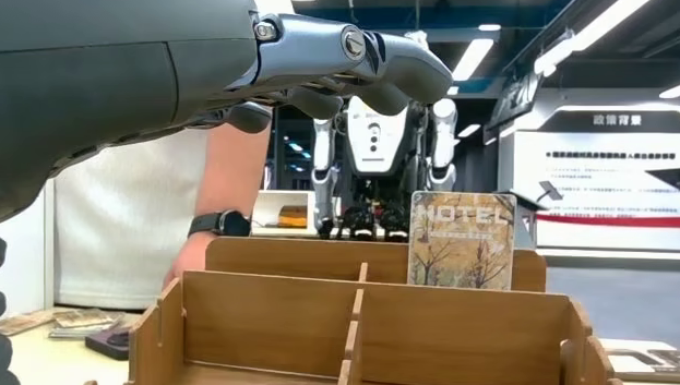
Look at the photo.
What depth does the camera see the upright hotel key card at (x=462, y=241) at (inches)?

around 9.5 in

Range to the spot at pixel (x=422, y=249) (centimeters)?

around 24.3 cm

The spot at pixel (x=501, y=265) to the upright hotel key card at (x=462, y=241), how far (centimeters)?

around 2.2 cm

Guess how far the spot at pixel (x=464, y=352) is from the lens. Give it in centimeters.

around 21.9 cm

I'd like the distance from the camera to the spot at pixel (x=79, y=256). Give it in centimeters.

around 65.9 cm

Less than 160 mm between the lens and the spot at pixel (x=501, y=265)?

no

